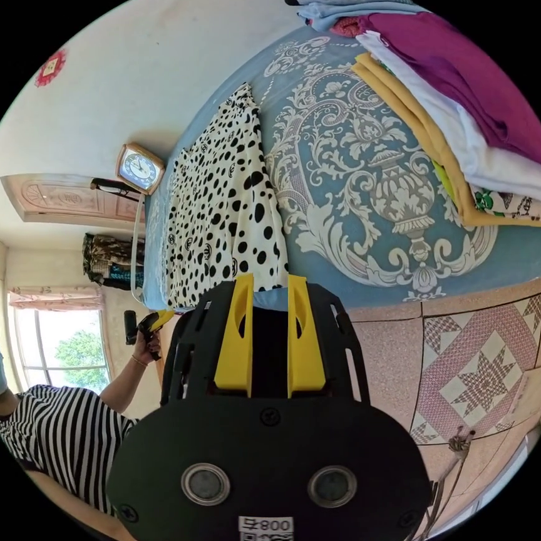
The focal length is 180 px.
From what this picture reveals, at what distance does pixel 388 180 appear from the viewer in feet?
0.562

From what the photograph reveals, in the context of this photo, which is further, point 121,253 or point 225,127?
point 121,253

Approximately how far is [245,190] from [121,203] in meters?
2.164

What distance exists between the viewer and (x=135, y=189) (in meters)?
1.272

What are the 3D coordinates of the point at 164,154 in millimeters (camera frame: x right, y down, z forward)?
(-773, -861, 1003)

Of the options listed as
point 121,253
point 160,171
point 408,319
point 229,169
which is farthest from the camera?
point 121,253

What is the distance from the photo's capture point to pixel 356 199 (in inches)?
7.83

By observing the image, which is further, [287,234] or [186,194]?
[186,194]

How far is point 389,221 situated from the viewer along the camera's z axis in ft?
0.558

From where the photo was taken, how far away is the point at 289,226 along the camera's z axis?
0.889 feet

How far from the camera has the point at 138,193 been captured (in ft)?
4.358

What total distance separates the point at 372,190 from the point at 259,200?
0.188 metres

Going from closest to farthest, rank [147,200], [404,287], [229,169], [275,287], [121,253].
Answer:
1. [404,287]
2. [275,287]
3. [229,169]
4. [147,200]
5. [121,253]

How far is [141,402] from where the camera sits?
240.0 centimetres

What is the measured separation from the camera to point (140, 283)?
2561 millimetres

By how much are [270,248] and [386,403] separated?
910 mm

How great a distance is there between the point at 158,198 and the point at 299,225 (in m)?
1.238

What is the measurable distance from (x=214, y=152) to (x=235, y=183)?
259 millimetres

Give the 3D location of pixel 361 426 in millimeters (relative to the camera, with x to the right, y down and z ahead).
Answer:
(29, 49, 37)

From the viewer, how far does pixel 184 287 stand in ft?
1.798

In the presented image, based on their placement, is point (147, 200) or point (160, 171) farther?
point (147, 200)

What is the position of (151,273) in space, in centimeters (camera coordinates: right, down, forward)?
(-76.4, 1.2, 98.1)

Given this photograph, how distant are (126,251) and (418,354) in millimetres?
3223
